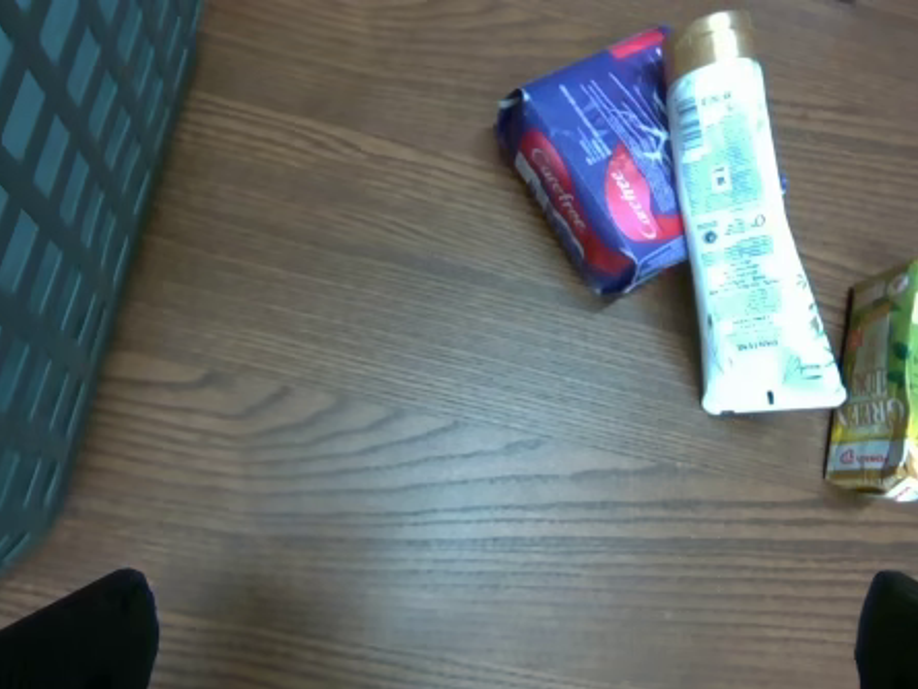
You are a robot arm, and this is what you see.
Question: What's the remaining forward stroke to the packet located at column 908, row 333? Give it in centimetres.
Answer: 27.5 cm

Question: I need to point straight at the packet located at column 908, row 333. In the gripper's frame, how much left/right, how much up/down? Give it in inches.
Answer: right: 9.1 in, down: 2.8 in

